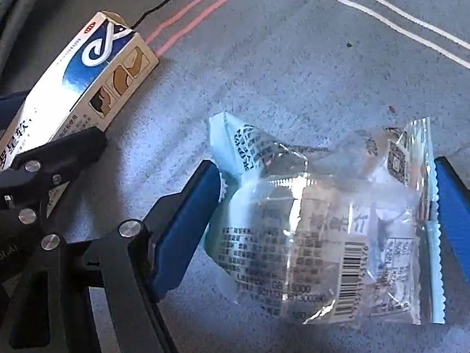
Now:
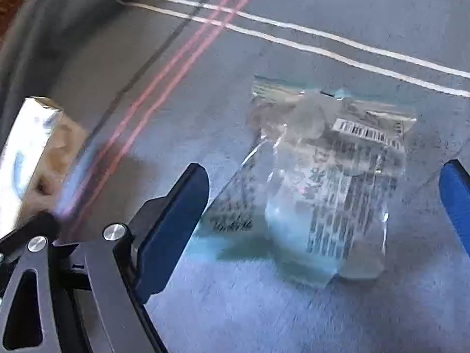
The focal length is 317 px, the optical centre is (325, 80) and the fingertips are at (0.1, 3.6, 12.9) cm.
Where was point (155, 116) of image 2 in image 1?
[182, 41]
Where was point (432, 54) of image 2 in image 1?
out of view
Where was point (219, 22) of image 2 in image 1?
out of view
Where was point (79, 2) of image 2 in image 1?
out of view
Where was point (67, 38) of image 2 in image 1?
out of view
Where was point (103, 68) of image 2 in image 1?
out of view
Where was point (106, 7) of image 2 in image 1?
out of view
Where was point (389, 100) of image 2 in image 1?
[427, 69]
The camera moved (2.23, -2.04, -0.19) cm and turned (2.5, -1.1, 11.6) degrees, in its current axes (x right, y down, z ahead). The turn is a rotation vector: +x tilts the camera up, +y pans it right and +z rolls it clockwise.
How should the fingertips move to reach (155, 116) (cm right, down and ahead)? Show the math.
In image 1: (182, 41)
Lens distortion: too large to triangulate
Depth ≈ 17.2 cm
Right of the camera ≈ -10.4 cm
Down from the camera ≈ 2.2 cm
From the fingertips = (right, down, depth) − fingertips = (-10.4, 2.2, 17.2) − (0.1, 3.6, 12.9) = (-10.5, -1.4, 4.3) cm
Would closing now pinch that exact spot? no
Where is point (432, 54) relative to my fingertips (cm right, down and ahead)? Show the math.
In image 1: out of view, so can't triangulate
Depth ≈ 17.3 cm
Right of the camera ≈ 6.1 cm
Down from the camera ≈ -1.4 cm
From the fingertips = (right, down, depth) − fingertips = (6.1, -1.4, 17.3) − (0.1, 3.6, 12.9) = (6.0, -5.0, 4.4) cm
Would closing now pinch that exact spot? no
